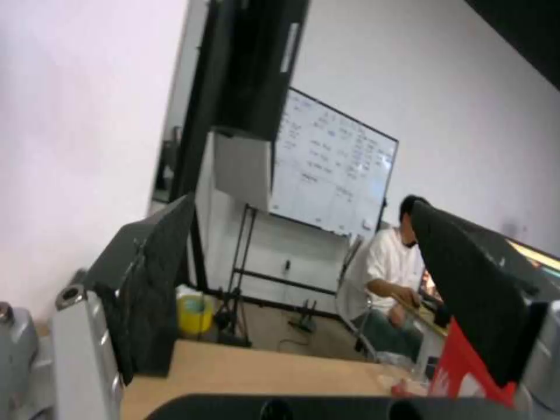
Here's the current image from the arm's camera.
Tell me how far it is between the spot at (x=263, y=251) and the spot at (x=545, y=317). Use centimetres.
306.8
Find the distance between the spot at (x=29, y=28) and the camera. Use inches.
19.7
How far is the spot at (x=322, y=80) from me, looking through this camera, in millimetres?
2949
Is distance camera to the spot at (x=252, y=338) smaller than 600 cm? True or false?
true
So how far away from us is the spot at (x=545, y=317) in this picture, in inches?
2.8
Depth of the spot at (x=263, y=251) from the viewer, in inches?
122.5
